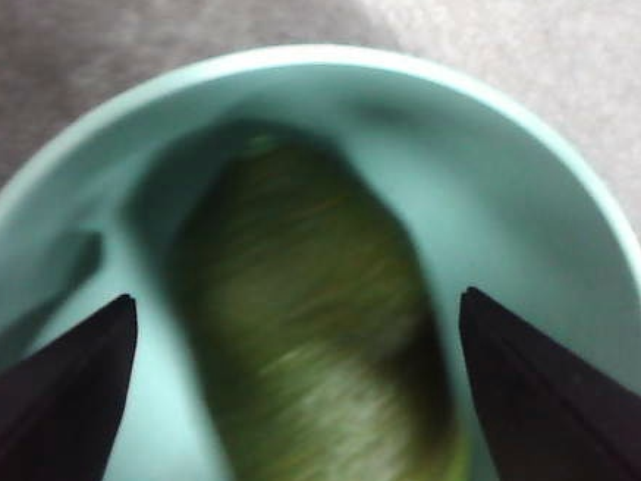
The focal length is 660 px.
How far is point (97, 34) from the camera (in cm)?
15.2
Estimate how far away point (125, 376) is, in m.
0.115
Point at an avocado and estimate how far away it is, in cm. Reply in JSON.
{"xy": [314, 332], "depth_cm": 11.0}
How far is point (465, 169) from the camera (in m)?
0.134
